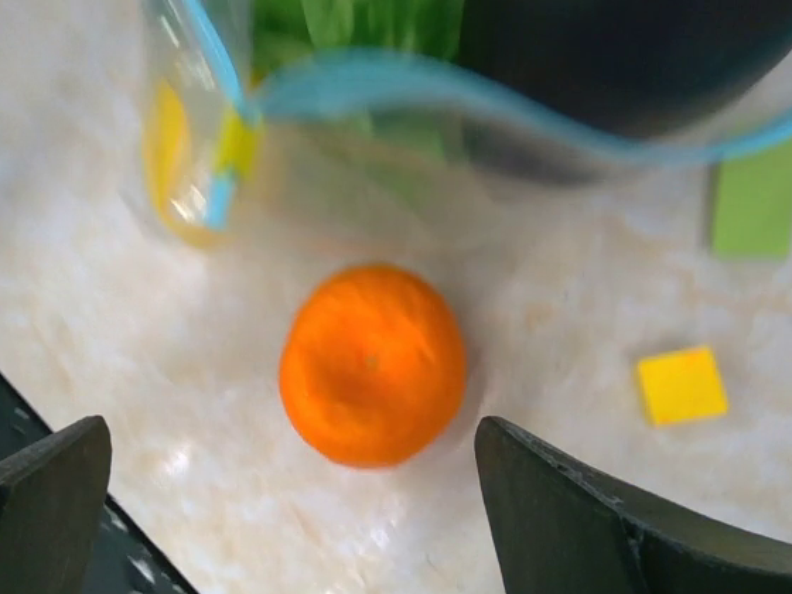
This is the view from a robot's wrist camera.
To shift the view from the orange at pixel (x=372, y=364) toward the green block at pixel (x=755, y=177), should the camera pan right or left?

Right.

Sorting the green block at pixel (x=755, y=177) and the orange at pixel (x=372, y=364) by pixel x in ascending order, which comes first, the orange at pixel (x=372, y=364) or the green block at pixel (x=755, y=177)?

The orange.

